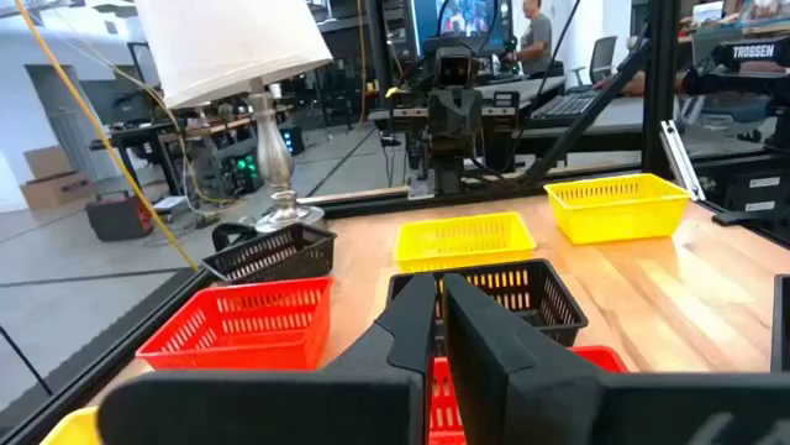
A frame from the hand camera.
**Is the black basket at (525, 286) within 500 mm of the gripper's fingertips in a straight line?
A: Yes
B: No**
A

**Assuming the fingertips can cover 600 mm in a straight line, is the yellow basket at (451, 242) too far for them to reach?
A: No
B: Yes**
A

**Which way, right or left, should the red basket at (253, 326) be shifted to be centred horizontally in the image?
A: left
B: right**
B

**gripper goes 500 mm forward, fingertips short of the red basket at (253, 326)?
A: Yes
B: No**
B

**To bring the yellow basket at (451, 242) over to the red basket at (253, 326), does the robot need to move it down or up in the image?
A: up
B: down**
B

